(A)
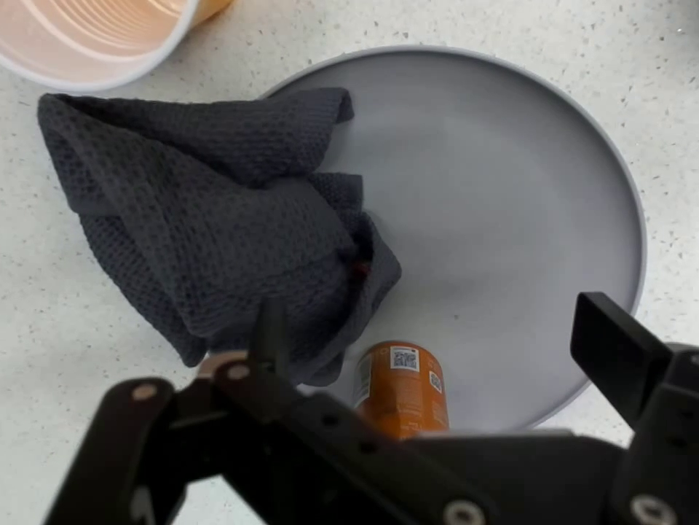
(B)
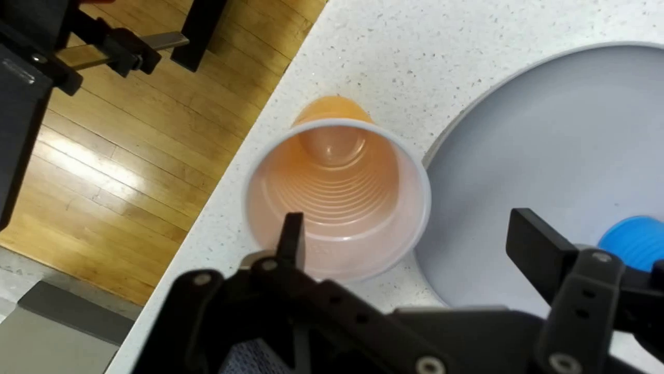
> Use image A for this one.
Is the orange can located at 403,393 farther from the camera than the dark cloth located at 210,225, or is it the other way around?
orange can
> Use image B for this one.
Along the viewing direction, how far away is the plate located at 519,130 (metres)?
0.291
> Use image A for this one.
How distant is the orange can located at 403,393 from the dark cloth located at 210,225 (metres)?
0.148
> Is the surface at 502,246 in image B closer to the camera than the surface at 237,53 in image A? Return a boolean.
False
